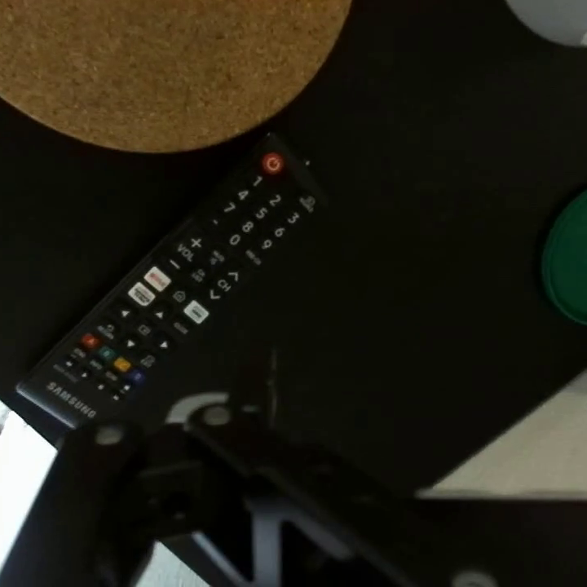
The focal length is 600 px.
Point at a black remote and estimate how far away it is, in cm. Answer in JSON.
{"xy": [161, 304], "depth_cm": 27.8}
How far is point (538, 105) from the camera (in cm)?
30.8
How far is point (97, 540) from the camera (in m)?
0.08
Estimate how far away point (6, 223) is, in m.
0.27
